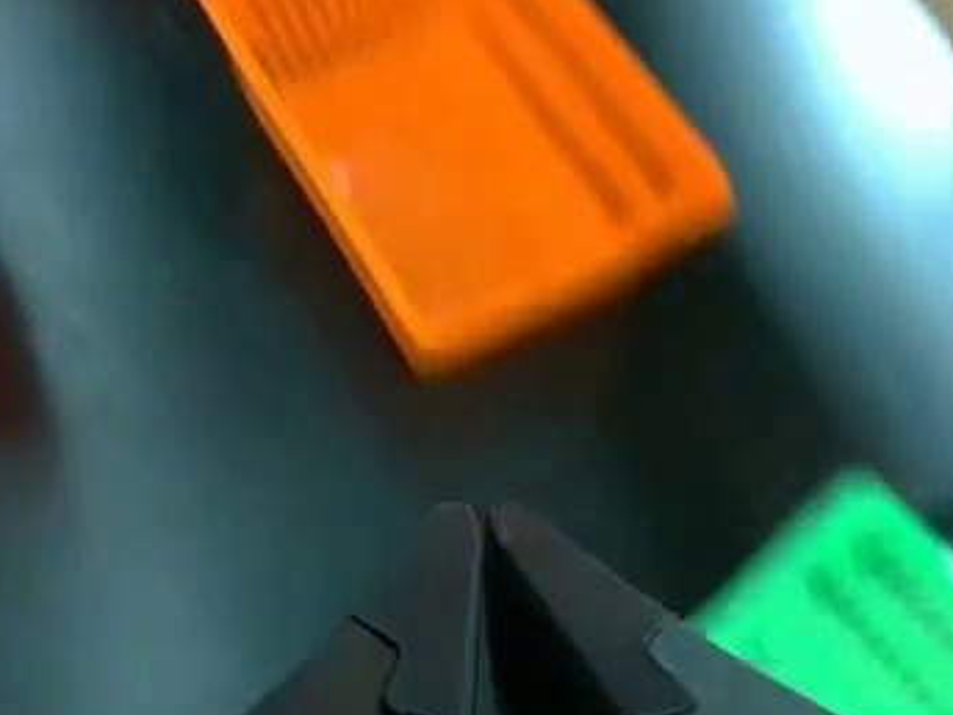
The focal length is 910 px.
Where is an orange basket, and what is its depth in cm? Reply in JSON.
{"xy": [508, 167], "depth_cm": 34.0}
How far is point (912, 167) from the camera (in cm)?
35.9
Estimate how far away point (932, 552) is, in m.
0.297
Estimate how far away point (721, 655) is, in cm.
7.0
